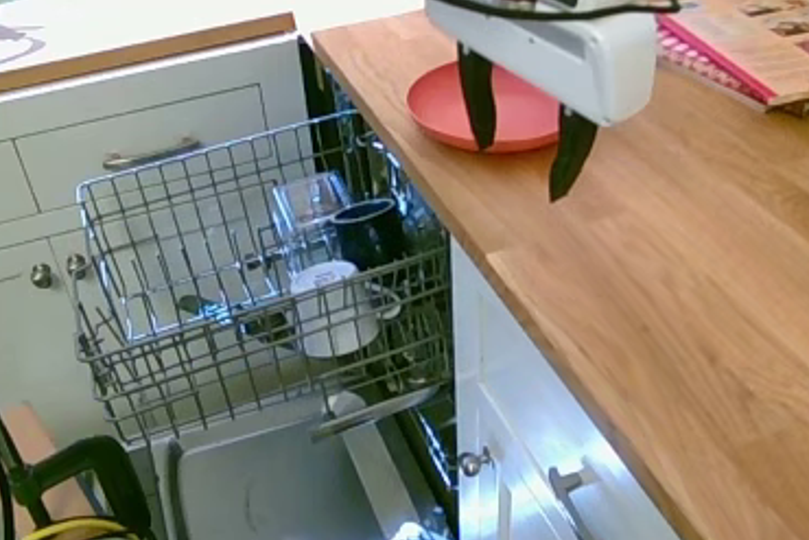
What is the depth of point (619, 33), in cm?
51.1
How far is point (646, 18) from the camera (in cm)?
52.0
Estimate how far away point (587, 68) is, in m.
0.543
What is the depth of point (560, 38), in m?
0.555
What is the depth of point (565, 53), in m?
0.554
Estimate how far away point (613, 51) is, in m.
0.512
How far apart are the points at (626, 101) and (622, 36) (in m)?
0.046
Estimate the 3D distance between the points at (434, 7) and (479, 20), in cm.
5.6
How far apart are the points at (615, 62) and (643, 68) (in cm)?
2.8
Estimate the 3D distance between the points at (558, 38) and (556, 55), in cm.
1.3
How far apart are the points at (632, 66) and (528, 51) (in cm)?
8.4
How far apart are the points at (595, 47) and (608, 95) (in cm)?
3.2
